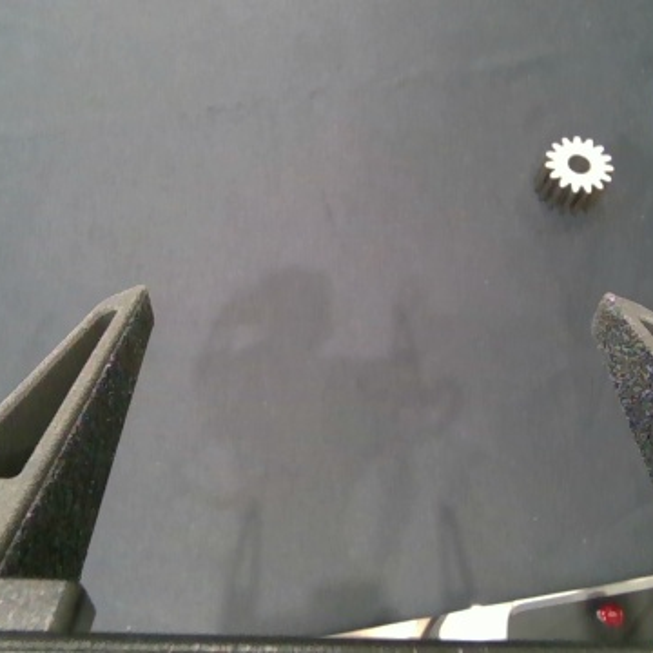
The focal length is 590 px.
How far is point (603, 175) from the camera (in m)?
0.367
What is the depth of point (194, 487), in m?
0.328
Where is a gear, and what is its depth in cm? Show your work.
Location: (575, 171)
Endpoints: (562, 208), (589, 140)
Span in pixels = √((589 − 562)² + (208 − 140)²) = 73 px
True span ≈ 4.5 cm
Distance = focal length × true span / span in pixels = 590 × 4.5 / 73 = 36.4 cm
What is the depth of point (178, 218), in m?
0.390
